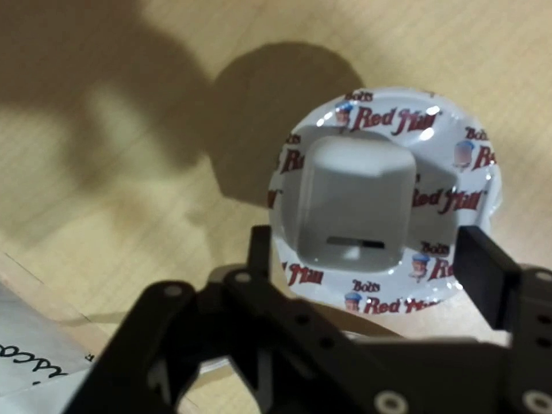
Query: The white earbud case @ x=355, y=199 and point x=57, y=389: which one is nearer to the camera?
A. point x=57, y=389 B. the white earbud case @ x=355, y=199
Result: B
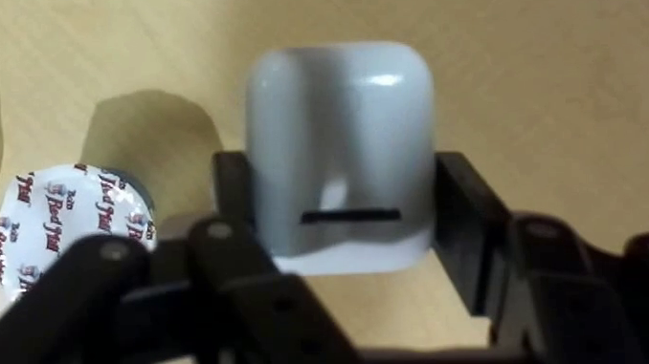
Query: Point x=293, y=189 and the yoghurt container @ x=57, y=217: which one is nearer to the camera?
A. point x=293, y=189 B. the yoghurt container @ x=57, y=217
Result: A
